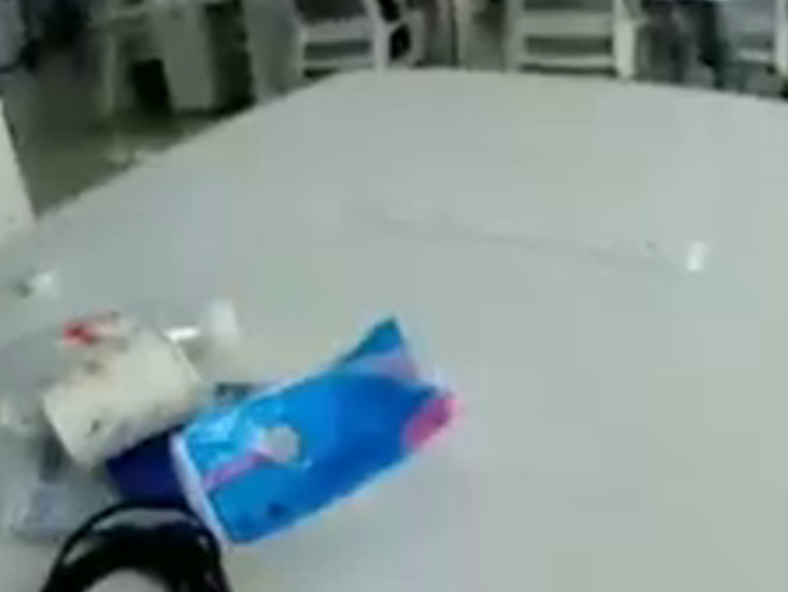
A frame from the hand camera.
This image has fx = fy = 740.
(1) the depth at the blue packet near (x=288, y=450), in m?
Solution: 0.360 m.
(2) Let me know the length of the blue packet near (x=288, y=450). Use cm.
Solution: 13.3 cm.
